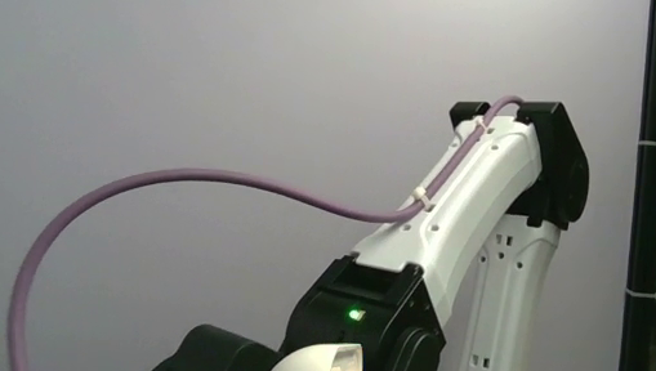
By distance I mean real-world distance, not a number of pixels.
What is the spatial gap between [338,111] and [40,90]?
408mm

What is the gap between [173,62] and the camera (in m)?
0.791

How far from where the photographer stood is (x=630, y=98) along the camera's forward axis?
0.709 m

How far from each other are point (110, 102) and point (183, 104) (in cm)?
10.1

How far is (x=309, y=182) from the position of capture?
2.545 feet

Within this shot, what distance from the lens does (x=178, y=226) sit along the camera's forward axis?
31.60 inches

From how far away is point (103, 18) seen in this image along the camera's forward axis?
0.801m

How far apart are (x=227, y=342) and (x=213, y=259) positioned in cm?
56.4

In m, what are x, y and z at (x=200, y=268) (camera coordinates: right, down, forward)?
(-0.173, 0.115, 0.801)

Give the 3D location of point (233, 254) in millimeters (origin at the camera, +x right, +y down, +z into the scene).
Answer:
(-126, 95, 794)

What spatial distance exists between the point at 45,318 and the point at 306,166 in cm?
42.5

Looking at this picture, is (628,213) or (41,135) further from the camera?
(41,135)

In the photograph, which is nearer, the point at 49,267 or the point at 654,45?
the point at 654,45

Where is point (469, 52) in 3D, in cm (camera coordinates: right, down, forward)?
(19.1, -17.8, 73.6)

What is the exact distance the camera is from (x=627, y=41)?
27.74 inches

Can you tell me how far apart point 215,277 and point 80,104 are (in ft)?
0.978

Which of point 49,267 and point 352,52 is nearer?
point 352,52

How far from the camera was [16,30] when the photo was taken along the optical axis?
32.30 inches

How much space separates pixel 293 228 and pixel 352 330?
490mm

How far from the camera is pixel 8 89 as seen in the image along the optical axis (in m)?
0.827

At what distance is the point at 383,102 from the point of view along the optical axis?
0.756 metres
